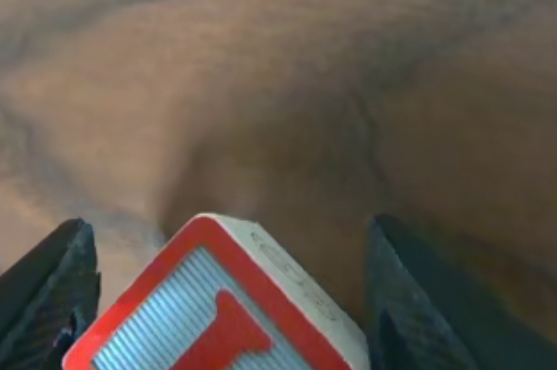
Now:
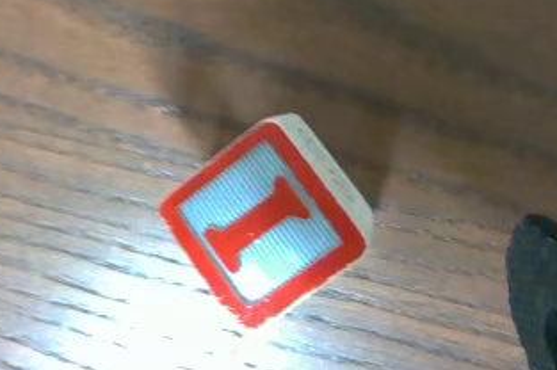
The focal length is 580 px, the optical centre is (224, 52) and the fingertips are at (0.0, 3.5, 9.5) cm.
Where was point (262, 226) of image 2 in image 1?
out of view
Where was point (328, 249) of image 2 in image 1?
out of view
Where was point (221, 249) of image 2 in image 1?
out of view
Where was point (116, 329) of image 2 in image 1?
out of view
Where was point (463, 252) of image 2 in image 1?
out of view
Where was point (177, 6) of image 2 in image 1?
[153, 196]
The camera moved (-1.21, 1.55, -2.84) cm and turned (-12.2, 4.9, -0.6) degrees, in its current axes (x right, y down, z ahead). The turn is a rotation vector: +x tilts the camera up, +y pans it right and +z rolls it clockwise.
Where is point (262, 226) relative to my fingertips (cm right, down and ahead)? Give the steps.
Same point in image 1: out of view, so can't triangulate
Depth ≈ 10.6 cm
Right of the camera = (x − centre x) × depth / focal length = (262 − 224) × 10.6 / 580 = 0.7 cm
Down from the camera = (y − centre y) × depth / focal length = (226 − 52) × 10.6 / 580 = 3.2 cm
Offset = (right, down, depth) − fingertips = (0.7, 3.2, 10.6) − (0.0, 3.5, 9.5) = (0.7, -0.3, 1.1) cm
Between the fingers? maybe
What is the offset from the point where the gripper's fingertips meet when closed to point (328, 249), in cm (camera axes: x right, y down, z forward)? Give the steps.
Same point in image 1: out of view, so can't triangulate
Depth ≈ 10.3 cm
Right of the camera = (x − centre x) × depth / focal length = (328 − 224) × 10.3 / 580 = 1.8 cm
Down from the camera = (y − centre y) × depth / focal length = (249 − 52) × 10.3 / 580 = 3.5 cm
Offset = (right, down, depth) − fingertips = (1.8, 3.5, 10.3) − (0.0, 3.5, 9.5) = (1.8, 0.0, 0.8) cm
Between the fingers? maybe
